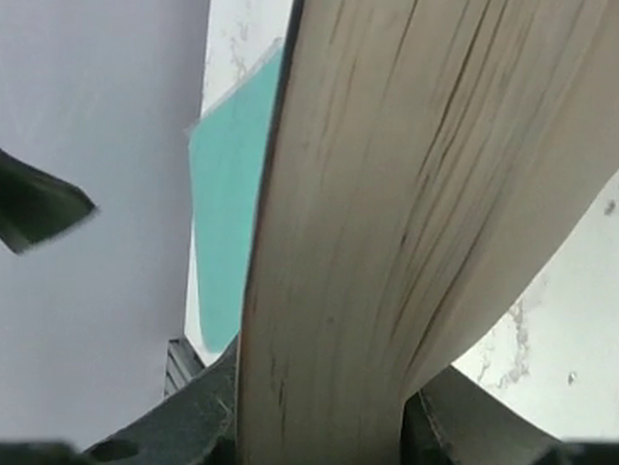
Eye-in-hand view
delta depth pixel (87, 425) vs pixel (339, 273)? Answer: 78.3 centimetres behind.
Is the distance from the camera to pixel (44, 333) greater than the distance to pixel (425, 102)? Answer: yes
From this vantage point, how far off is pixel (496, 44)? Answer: Its depth is about 7.8 centimetres.
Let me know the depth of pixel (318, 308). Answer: 8.6 centimetres, roughly.
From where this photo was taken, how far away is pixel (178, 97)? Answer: 78.4 centimetres, roughly.
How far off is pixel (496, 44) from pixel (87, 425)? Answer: Just about 89.1 centimetres.
